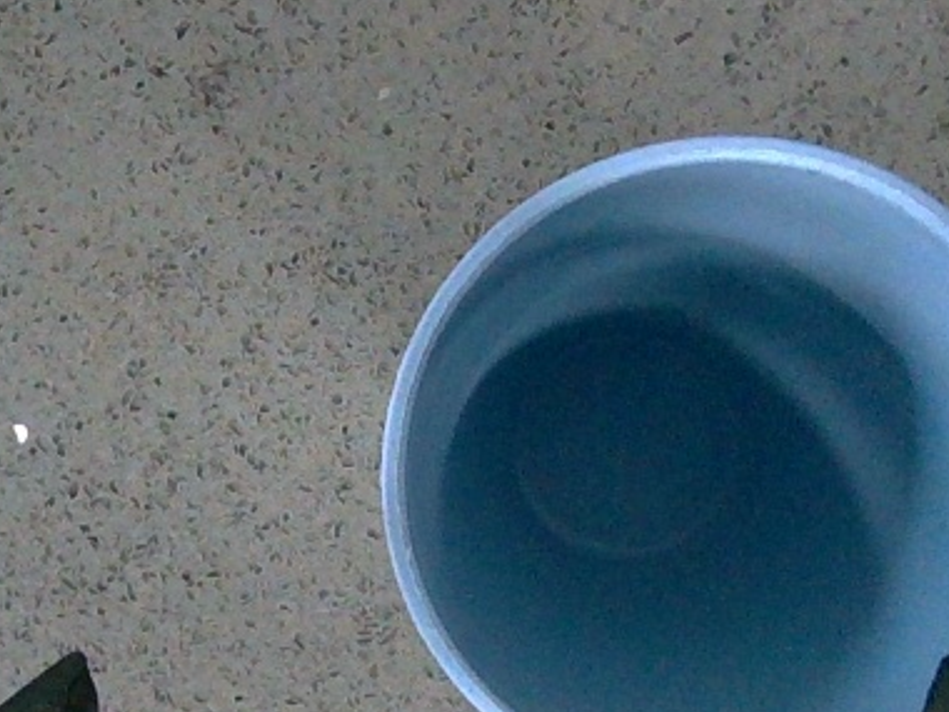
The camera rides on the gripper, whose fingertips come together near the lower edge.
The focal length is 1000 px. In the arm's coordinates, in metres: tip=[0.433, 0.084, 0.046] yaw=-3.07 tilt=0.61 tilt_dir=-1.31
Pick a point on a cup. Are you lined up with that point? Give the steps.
Cup: pixel (732, 423)
Going straight down, the gripper lands at: (496, 675)
Gap right in the image ≈ 0.046 m
Gap up in the image ≈ 0.044 m
Image right, in the arm's axes = (cos(yaw), sin(yaw)) = (cos(-3.07), sin(-3.07)) = (-0.997, -0.072)
Image up, in the arm's axes = (-sin(yaw), cos(yaw)) = (0.072, -0.997)
Move = gap right × image right + gap up × image up = 0.046 × (-0.997, -0.072) + 0.044 × (0.072, -0.997) = (-0.043, -0.047) m
Target = tip + move = (0.433, 0.084) + (-0.043, -0.047) = (0.390, 0.037) m
Length of the move = √((-0.043)² + (-0.047)²) = 0.064 m
Lined up (within 0.02 m)? 0.064 ≥ 0.02, so no
